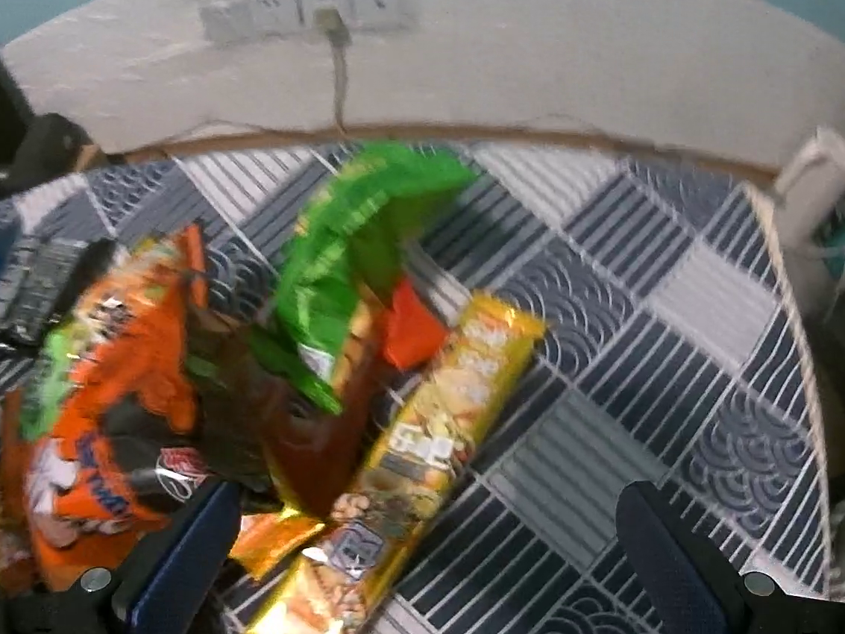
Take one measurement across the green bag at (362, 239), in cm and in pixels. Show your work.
Actual span ~ 12.9 cm
Edge pixels: (284, 376), (414, 150)
Span in the image = sqrt((414 - 284)**2 + (376 - 150)**2) = 261 px
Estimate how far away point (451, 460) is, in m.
0.201
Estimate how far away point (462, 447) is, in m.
0.204
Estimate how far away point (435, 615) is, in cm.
19.8
